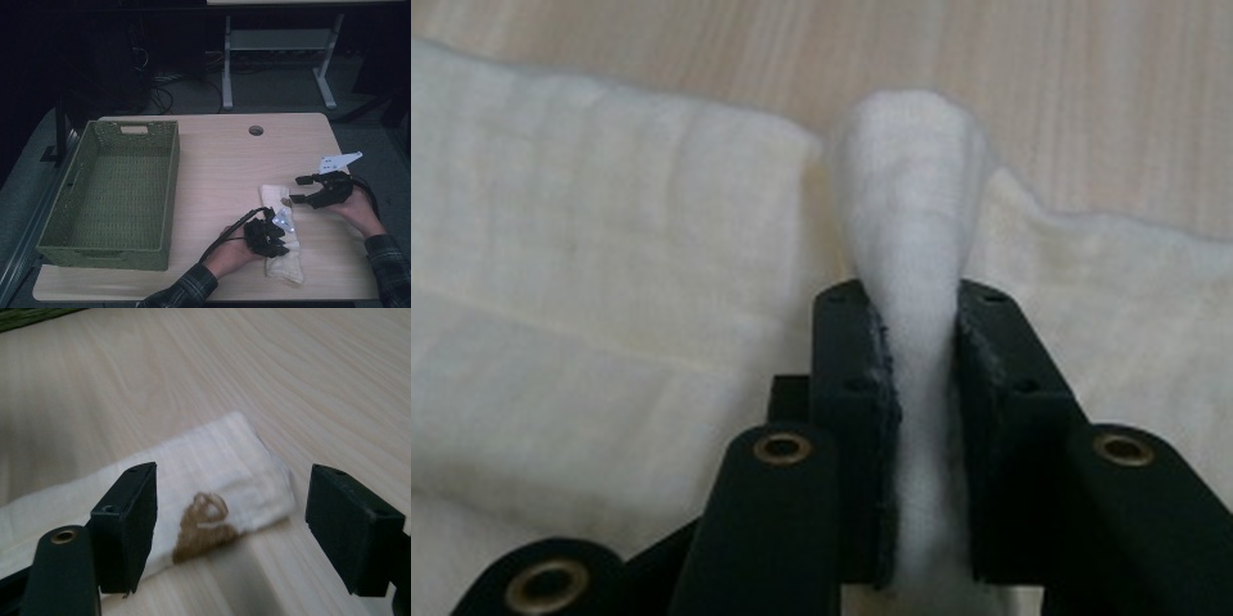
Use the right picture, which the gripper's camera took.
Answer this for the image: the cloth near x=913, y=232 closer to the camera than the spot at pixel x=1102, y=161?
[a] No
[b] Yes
b
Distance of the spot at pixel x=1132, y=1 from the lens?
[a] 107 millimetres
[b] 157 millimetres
b
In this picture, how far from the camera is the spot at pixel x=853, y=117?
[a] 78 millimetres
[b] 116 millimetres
b
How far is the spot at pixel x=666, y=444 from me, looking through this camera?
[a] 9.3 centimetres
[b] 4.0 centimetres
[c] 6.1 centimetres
a
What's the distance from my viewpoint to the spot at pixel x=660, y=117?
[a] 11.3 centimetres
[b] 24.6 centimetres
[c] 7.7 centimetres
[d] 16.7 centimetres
a
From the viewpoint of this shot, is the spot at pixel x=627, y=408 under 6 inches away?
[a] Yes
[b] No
a
